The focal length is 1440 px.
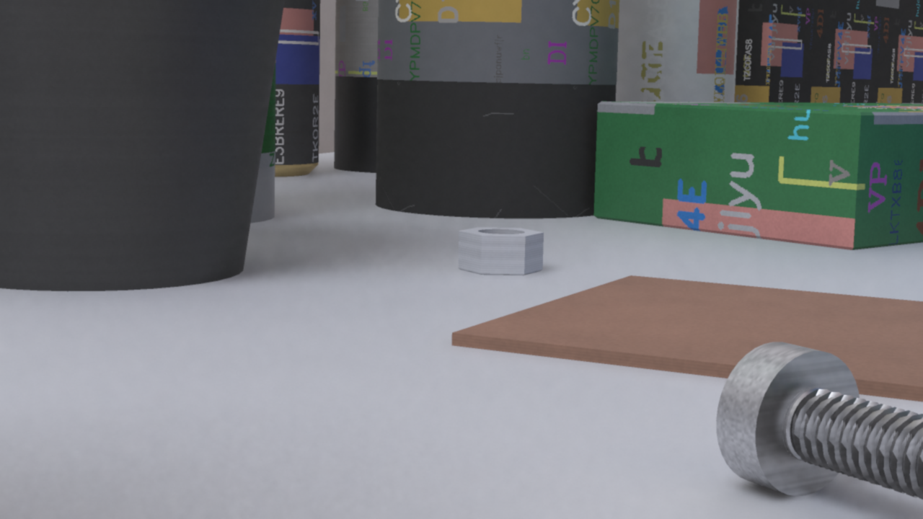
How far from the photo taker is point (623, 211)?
42.5 centimetres

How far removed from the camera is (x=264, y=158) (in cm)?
40.3

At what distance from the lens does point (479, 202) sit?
42.7 centimetres

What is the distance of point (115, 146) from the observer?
0.267 m

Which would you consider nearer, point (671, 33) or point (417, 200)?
point (417, 200)

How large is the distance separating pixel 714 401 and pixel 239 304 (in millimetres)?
102

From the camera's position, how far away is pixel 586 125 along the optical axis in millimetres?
435

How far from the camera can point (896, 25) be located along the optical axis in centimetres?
65.4

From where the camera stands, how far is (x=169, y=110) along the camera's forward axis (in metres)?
0.270

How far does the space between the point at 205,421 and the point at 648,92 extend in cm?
35.9

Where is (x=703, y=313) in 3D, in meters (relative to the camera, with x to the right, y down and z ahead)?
(0.042, 0.009, 0.251)

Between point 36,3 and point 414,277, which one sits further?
point 414,277

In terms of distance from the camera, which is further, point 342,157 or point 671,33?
point 342,157

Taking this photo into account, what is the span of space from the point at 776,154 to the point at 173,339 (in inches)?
8.10

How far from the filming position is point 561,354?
218 millimetres

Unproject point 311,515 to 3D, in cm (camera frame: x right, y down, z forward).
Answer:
(-1.4, 2.5, 13.9)

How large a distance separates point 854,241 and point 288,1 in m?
0.273
